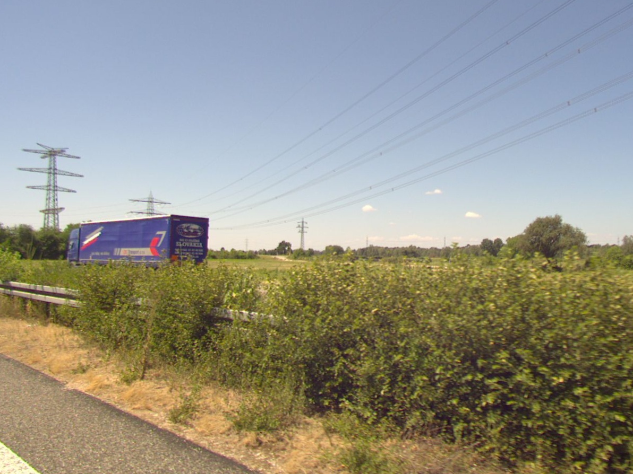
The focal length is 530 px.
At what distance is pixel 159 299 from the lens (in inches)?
299

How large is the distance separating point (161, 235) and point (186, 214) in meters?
3.06

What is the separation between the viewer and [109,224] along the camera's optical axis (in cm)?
3865

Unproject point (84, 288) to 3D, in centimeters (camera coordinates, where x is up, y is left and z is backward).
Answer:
(-80, 364, -879)

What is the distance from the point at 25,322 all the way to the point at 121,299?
4.64 m

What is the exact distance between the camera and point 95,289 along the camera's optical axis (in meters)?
8.63

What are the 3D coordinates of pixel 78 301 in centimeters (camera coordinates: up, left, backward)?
(-104, 389, -919)

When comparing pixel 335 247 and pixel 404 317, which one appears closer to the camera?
pixel 335 247

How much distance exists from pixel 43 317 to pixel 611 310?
11.0m

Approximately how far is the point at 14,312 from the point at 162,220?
21.6 meters

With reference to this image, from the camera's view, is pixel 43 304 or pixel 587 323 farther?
pixel 43 304

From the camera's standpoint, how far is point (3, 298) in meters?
14.8

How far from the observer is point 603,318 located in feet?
10.4

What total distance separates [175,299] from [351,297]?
3054 millimetres

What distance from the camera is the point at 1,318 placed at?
1201 centimetres

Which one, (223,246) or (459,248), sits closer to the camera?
(459,248)

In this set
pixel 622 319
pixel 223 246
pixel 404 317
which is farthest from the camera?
pixel 223 246

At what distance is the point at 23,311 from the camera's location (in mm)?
12241

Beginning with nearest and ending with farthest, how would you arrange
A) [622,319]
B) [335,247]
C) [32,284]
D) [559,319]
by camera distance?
[622,319] < [559,319] < [335,247] < [32,284]

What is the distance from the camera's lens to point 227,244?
1275 inches

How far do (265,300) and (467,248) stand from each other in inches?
123

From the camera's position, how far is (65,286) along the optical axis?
10.3 m

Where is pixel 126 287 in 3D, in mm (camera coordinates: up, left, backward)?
(-665, 2556, -7494)
